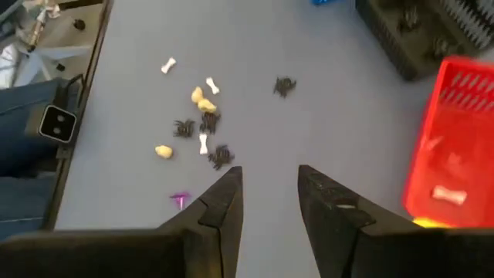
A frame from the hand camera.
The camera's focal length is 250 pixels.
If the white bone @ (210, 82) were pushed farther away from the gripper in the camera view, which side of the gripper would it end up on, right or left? Left.
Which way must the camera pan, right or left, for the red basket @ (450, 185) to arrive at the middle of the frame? Right.
